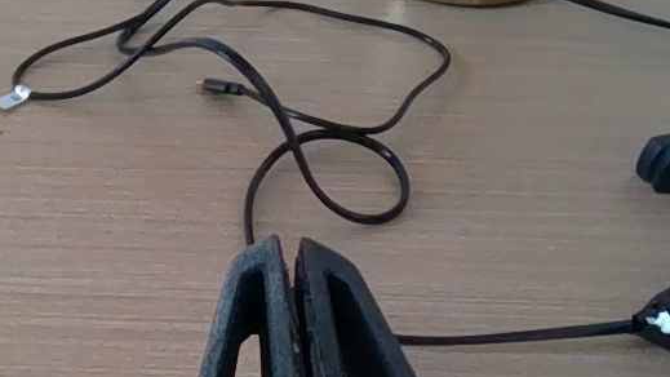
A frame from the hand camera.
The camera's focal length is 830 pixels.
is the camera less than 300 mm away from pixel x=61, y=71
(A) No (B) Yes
A
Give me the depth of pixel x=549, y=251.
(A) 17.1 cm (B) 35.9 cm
B
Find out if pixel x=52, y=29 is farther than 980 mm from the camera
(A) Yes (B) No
B
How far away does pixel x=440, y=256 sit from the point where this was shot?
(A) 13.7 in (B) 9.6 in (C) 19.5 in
A
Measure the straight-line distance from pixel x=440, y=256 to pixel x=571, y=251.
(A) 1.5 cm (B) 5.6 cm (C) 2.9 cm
B
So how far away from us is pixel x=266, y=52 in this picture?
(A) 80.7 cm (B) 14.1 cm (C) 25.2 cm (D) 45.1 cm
D
